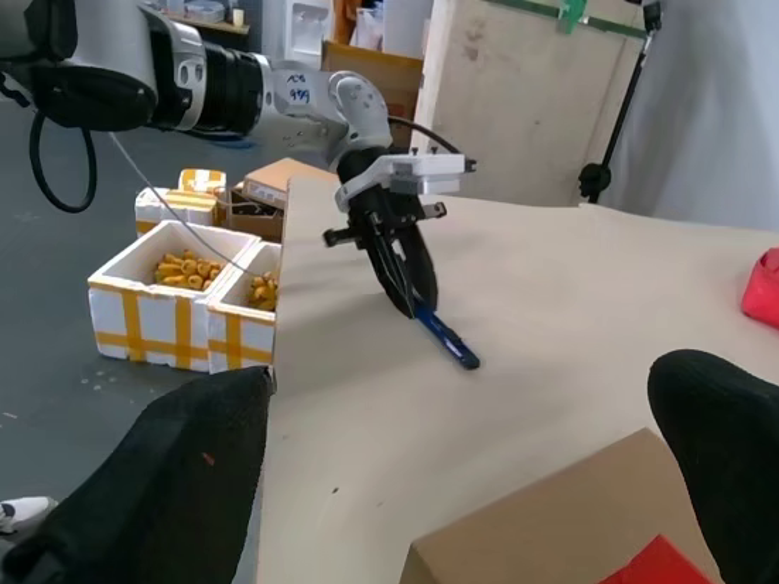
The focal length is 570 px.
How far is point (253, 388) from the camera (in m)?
0.085
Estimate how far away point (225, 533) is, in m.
0.077
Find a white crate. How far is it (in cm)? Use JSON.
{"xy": [146, 321], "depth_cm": 128.3}
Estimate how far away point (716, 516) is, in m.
0.081
